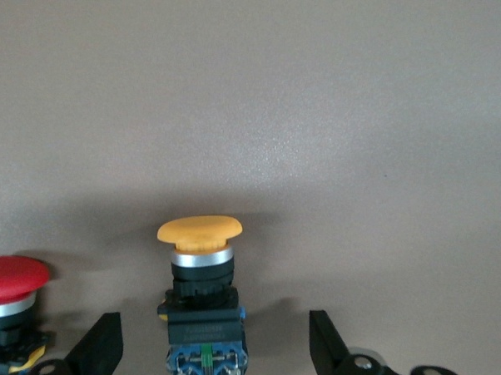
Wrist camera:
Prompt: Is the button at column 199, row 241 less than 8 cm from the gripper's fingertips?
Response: yes

